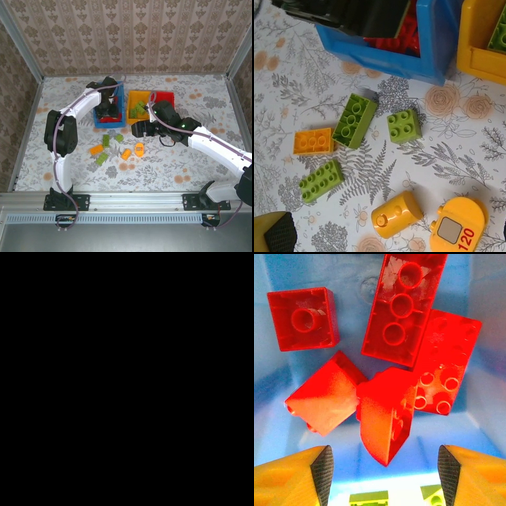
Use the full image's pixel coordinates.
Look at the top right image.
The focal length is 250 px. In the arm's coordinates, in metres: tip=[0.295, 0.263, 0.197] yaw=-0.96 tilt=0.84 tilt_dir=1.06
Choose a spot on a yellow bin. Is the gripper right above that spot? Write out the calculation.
Yellow bin: pixel (499, 74)
Spot straight below the gripper: (473, 208)
Error right in the picture ≈ 0.038 m
Error up in the picture ≈ 0.120 m
Picture right, in the arm's axes = (cos(yaw), sin(yaw)) = (cos(-0.96), sin(-0.96)) = (0.574, -0.819)
Picture up, in the arm's axes = (-sin(yaw), cos(yaw)) = (0.819, 0.574)
Move = error right × picture right + error up × picture up = 0.038 × (0.574, -0.819) + 0.120 × (0.819, 0.574) = (0.120, 0.038) m
New position = tip + move = (0.295, 0.263) + (0.120, 0.038) = (0.415, 0.301) m
Length of the move = √(0.120² + 0.038²) = 0.126 m
Lined up (within 0.02 m)? 0.126 ≥ 0.02, so no
